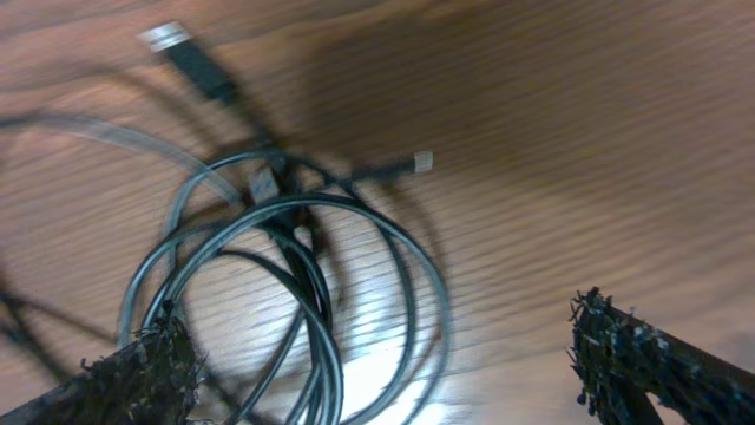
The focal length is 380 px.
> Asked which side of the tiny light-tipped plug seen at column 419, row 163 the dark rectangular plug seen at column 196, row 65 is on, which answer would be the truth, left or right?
left
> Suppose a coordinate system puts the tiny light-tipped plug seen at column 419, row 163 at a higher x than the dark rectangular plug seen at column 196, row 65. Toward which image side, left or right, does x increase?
right
